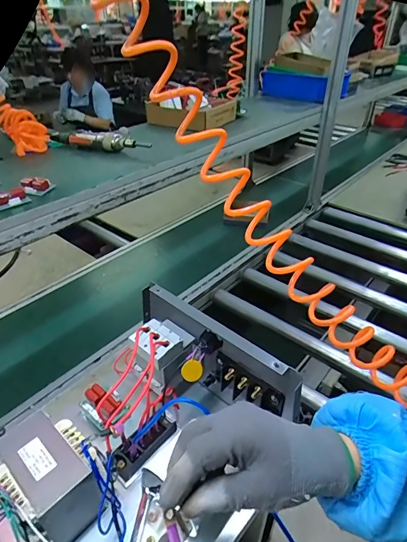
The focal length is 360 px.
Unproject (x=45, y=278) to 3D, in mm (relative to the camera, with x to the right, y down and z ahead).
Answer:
(-470, 24, 1073)

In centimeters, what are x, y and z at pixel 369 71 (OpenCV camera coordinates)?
(80.3, -96.7, 174.8)

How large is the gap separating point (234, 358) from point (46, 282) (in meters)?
0.81

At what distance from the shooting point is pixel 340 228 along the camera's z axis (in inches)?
52.34

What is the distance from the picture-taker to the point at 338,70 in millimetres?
1292

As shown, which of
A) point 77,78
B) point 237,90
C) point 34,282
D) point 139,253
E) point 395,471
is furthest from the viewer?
point 77,78

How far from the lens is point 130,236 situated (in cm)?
132.8

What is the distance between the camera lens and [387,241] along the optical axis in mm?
1299

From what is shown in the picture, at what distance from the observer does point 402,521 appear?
0.907ft

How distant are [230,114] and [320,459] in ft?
3.25

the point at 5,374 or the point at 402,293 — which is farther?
the point at 402,293

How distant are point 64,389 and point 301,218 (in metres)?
1.04

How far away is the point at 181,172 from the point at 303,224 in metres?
0.71

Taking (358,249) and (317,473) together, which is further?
(358,249)

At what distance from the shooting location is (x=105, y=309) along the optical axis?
110.3 centimetres

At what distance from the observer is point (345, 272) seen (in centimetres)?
127.2

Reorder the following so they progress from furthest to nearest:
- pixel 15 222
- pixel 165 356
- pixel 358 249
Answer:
pixel 358 249 → pixel 15 222 → pixel 165 356

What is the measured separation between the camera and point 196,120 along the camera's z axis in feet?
3.21

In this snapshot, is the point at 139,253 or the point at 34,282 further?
the point at 139,253

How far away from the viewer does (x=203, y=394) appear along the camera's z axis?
1.642 feet

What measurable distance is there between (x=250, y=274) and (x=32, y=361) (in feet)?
2.18

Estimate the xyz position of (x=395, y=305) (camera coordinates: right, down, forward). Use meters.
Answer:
(0.551, 0.098, 1.039)

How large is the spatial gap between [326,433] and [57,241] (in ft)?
3.82
